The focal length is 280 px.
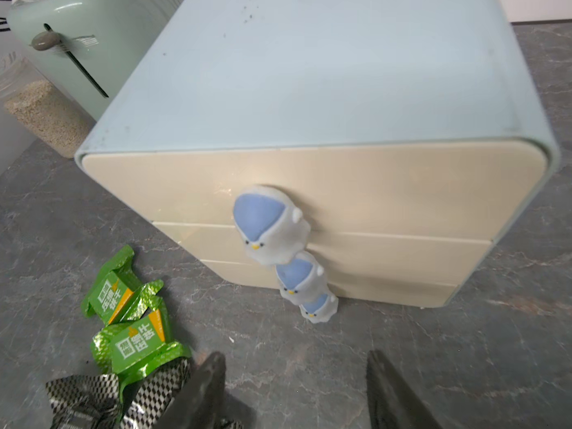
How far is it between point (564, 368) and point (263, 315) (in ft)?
0.656

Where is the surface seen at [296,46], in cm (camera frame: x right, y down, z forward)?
(0.5, -6.4, 11.0)

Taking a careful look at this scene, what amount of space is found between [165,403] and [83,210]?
0.263 meters

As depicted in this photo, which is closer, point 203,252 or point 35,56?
point 203,252

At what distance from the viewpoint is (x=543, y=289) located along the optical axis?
7.30 inches

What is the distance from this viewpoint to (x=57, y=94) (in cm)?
37.6

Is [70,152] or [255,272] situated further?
[70,152]

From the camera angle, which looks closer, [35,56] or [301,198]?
[301,198]

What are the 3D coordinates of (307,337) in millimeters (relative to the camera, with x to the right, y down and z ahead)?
(17, 87, 214)

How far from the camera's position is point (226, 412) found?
0.675 feet

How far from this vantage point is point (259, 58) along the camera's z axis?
0.373ft

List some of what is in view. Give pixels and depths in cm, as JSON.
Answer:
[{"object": "drawer", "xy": [315, 85], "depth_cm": 9.5}]

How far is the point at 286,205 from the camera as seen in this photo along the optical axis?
9.9 centimetres

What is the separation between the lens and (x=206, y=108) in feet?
0.348

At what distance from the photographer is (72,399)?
224mm

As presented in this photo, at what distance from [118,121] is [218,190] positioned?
0.170 ft

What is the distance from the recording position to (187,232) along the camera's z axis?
16.1 centimetres

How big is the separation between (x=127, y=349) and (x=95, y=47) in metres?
0.277
